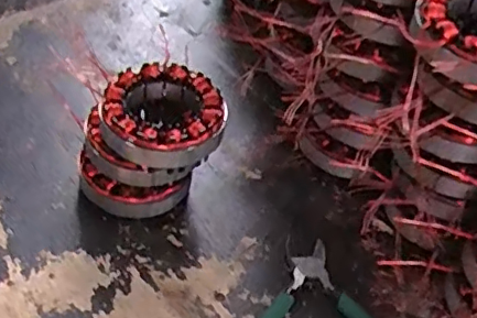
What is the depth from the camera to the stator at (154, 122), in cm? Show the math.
Edges: (98, 116), (228, 116)
Actual size across the view ≈ 9.2 cm
Size in pixels = 228 − 98 = 130 px
Focal length ≈ 620 px
Distance from the camera = focal length × actual size ÷ size in pixels = 620 × 9.2 ÷ 130 = 43.9 cm
